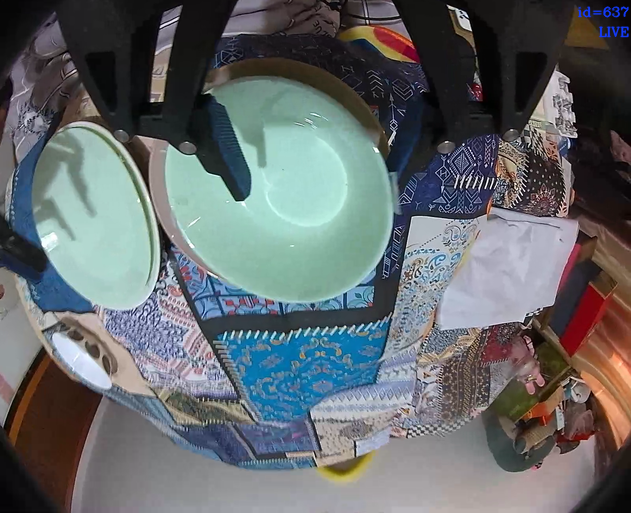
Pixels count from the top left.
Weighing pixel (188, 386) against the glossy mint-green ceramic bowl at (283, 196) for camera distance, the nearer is the glossy mint-green ceramic bowl at (283, 196).
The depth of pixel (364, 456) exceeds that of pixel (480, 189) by eight hundred twenty-seven millimetres.
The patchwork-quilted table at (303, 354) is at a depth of two hundred ninety-one millimetres.
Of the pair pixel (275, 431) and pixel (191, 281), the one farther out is pixel (275, 431).
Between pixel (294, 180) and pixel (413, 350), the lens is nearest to pixel (294, 180).
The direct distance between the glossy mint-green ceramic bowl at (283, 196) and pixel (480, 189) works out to two hundred three millimetres.
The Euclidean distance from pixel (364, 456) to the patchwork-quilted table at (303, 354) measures one thousand three hundred millimetres.
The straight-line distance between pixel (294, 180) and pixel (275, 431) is five hundred thirty-six millimetres.
